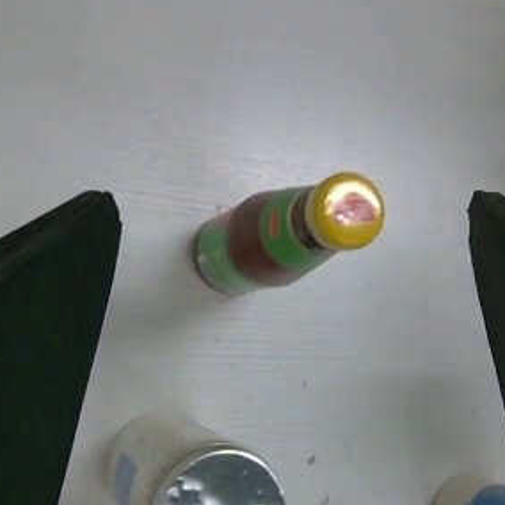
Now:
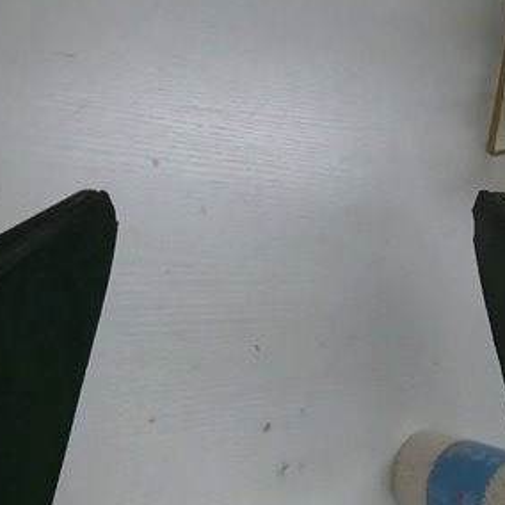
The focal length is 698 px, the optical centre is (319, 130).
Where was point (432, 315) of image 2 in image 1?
[471, 362]
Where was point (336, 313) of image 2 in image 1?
[379, 356]
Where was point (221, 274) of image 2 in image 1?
[273, 313]
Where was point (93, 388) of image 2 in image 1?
[155, 412]
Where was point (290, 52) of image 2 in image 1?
[342, 111]
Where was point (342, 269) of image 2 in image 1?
[385, 314]
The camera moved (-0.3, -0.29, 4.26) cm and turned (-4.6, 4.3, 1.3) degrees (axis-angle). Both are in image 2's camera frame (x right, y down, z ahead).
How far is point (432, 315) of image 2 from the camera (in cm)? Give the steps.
Match in image 1: (471, 362)
Lens distortion: small
With the camera's turn undone = (471, 362) rotated by (4.6, -4.3, -1.3) degrees = (418, 296)
Disparity in y = 296 - 315 = -19 px
Pixels from centre = 296 - 130 = 166 px
Depth = (focal length × move down - pixels from centre × move ahead) / disparity = (698 × (-0.29) - 166 × 4.26) / (-19) = (-202.42 - 707.16) / (-19) = -909.58 / (-19) = 47.9 cm
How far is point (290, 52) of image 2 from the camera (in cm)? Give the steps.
Match in image 1: (342, 111)
Lens distortion: small
With the camera's turn undone = (342, 111) rotated by (4.6, -4.3, -1.3) degrees = (288, 55)
Disparity in y = 55 - 52 = 3 px, too small to triangulate
Estimated depth ≈ 47.6 cm
